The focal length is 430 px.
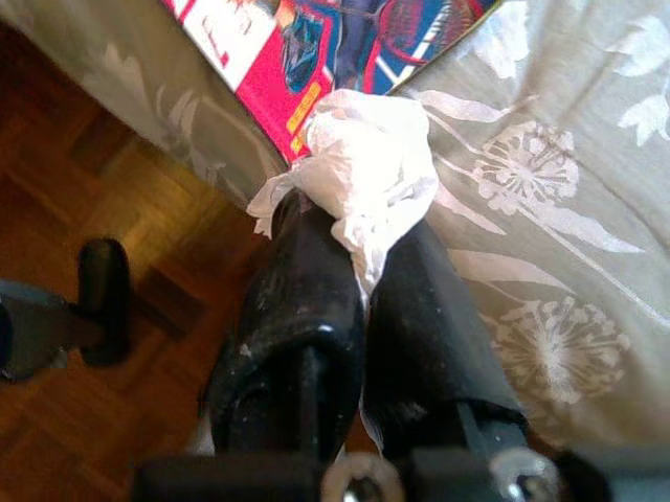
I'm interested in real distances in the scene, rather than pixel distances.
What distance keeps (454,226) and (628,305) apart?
0.112 meters

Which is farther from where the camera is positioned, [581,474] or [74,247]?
[74,247]

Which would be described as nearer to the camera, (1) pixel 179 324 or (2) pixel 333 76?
(2) pixel 333 76

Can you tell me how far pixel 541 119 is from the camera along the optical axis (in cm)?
22.9

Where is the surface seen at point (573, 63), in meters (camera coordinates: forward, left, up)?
(0.229, -0.131, 0.100)

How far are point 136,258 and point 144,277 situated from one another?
3.3 cm

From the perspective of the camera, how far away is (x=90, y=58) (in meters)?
0.261

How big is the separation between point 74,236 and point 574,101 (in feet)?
2.347

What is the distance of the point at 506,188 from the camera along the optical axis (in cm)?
23.0

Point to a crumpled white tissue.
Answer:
[365, 158]

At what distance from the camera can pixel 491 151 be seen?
0.227 metres

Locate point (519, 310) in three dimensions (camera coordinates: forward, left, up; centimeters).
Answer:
(25.0, -11.1, -3.8)

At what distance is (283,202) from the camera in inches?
3.13

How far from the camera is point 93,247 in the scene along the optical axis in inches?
25.90

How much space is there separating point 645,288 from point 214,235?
1.875ft

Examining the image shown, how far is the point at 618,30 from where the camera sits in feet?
0.754

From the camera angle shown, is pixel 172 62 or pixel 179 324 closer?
pixel 172 62

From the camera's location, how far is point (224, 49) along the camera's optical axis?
216mm
